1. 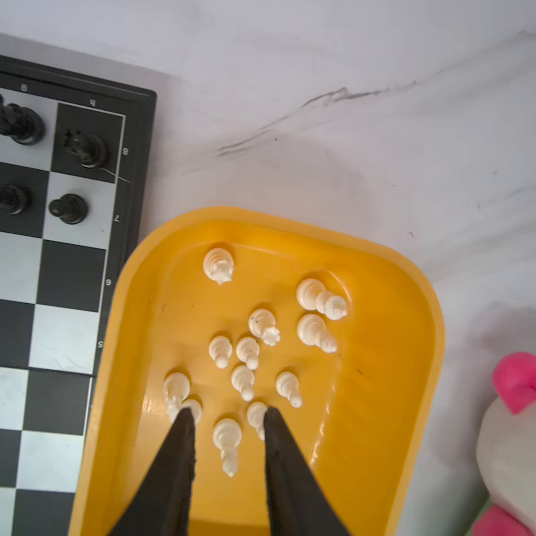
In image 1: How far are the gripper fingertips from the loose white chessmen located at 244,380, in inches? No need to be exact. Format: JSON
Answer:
{"value_in": 4}
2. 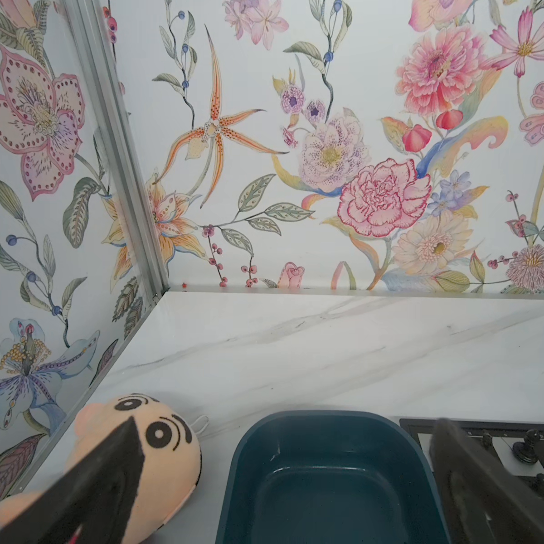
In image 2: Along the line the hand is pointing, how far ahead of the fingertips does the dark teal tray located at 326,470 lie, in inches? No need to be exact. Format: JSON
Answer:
{"value_in": 5}
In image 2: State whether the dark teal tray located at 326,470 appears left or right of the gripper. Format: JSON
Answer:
{"value": "right"}
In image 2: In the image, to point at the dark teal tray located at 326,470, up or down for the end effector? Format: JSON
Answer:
{"value": "down"}
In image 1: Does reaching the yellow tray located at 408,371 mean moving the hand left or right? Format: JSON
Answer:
{"value": "right"}
